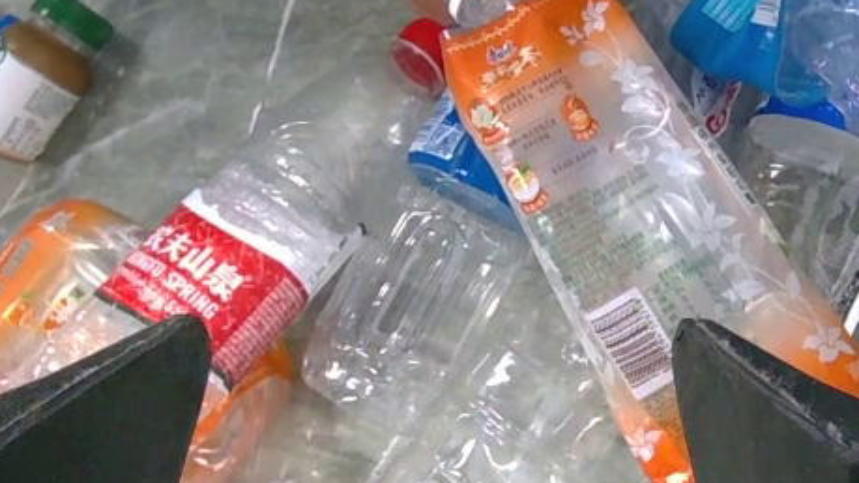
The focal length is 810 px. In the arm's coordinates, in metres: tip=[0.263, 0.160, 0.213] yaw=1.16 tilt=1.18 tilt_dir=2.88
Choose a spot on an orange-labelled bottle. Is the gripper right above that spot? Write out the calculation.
Orange-labelled bottle: pixel (618, 199)
Where the gripper would land: (625, 410)
Gap right in the image ≈ 0.016 m
Gap up in the image ≈ 0.061 m
Image right, in the arm's axes = (cos(yaw), sin(yaw)) = (cos(1.16), sin(1.16)) = (0.399, 0.917)
Image up, in the arm's axes = (-sin(yaw), cos(yaw)) = (-0.917, 0.399)
Move = gap right × image right + gap up × image up = 0.016 × (0.399, 0.917) + 0.061 × (-0.917, 0.399) = (-0.050, 0.039) m
Goal = tip + move = (0.263, 0.160) + (-0.050, 0.039) = (0.213, 0.199) m
Length of the move = √((-0.050)² + 0.039²) = 0.063 m
Lined up (within 0.02 m)? 0.063 ≥ 0.02, so no
